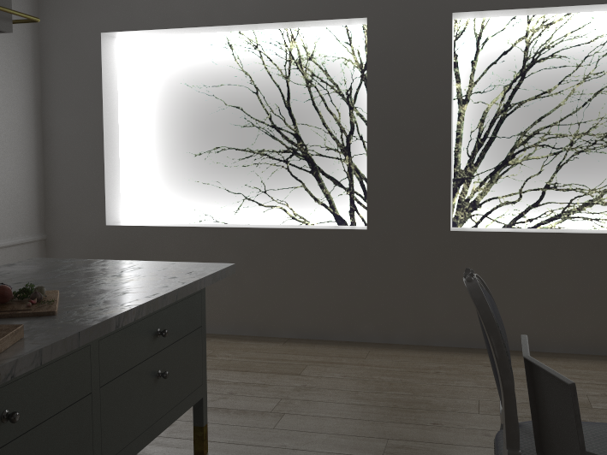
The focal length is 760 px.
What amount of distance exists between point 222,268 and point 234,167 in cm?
249

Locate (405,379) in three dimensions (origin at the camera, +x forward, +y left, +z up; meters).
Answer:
(3.87, -0.51, -0.77)

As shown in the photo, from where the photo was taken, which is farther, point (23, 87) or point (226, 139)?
point (226, 139)

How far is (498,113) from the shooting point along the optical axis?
4.76m

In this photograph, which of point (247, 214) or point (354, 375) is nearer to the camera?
point (354, 375)

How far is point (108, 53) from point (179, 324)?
2.93 meters

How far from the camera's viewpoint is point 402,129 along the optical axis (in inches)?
177

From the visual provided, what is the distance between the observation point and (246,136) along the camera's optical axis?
5.14 metres

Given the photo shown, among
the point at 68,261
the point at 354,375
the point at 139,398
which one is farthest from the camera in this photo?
the point at 354,375

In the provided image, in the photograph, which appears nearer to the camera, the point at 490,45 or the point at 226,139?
the point at 490,45

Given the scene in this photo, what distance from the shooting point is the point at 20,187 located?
4.81 meters

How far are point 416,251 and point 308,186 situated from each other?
929 millimetres

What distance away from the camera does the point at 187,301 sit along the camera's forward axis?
8.77 ft

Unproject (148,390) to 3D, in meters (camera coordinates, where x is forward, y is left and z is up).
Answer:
(2.37, 0.49, -0.51)

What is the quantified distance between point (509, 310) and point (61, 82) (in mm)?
3194

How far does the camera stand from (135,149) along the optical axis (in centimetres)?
534

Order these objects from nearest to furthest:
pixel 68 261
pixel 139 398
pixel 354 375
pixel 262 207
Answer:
pixel 139 398
pixel 68 261
pixel 354 375
pixel 262 207

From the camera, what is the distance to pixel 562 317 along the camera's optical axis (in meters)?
4.39

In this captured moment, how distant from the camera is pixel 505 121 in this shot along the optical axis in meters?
4.75

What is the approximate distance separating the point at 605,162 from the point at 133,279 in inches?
128

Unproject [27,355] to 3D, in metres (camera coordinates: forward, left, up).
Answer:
(1.57, 0.58, -0.27)

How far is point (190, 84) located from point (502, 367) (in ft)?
12.5

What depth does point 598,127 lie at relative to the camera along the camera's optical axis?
4635 millimetres
